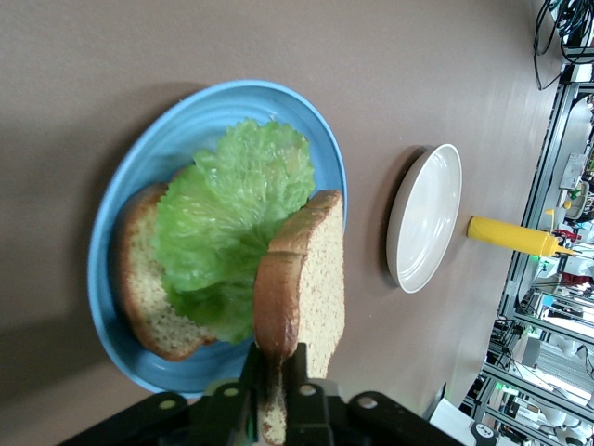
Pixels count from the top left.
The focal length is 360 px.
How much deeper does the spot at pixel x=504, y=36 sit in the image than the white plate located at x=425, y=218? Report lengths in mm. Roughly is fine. 92 millimetres
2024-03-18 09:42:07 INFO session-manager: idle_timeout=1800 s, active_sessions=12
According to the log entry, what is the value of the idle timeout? 1800 s
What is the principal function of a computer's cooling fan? A cooling fan moves air through the computer to carry heat away from its components.
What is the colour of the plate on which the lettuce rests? The plate beneath the lettuce is blue.
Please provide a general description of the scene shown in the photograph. A dark gripper is holding a slice of bread at a plate that also carries lettuce and another slice of bread. An empty dish and a squeeze bottle stand nearby on the table. Cables and assorted equipment are visible in the background.
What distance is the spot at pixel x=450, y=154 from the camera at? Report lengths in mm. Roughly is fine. 479 millimetres
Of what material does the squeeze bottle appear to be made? The squeeze bottle appears to be made of plastic.
